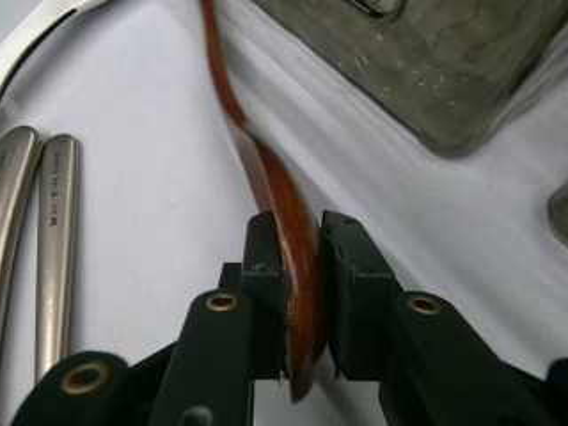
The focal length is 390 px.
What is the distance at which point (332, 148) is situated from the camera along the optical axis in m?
0.13

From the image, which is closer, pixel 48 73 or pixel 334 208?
pixel 334 208

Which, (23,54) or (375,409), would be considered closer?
(375,409)

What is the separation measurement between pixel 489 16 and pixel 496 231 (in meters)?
0.06

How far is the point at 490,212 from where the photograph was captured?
118mm

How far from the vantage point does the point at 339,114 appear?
0.14 meters

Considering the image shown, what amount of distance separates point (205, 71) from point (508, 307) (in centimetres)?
12.7

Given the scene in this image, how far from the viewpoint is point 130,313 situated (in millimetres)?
108

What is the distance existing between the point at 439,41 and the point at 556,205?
54 mm

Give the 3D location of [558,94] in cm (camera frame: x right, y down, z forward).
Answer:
(9.3, -4.0, 13.5)

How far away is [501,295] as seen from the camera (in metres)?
0.11

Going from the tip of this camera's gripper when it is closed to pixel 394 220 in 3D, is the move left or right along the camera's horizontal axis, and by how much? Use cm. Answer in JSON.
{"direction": "right", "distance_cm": 3.1}

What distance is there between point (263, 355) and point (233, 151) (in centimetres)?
7.7

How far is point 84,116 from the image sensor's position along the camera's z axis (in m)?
0.14

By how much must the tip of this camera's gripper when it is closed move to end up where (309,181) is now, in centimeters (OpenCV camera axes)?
(0.6, -1.7, 1.2)

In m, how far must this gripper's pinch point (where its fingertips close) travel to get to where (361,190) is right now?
0.03

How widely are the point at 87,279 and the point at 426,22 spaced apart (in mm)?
118

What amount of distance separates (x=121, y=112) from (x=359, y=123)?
0.09 meters

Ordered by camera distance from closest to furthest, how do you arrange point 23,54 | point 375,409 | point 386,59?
1. point 375,409
2. point 386,59
3. point 23,54

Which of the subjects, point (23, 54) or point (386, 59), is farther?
point (23, 54)

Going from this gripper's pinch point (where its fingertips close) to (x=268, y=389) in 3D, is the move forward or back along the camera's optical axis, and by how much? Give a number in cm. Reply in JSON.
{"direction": "back", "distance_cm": 2.5}

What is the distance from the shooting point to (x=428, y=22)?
3.87 inches

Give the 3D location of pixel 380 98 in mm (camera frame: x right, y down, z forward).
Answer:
(32, -38, 131)

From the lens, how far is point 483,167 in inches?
4.89

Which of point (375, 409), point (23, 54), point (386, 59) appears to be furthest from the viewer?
point (23, 54)

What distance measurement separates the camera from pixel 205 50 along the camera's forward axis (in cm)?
15.2

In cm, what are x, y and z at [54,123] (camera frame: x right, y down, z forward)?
(-8.7, -3.4, 14.0)
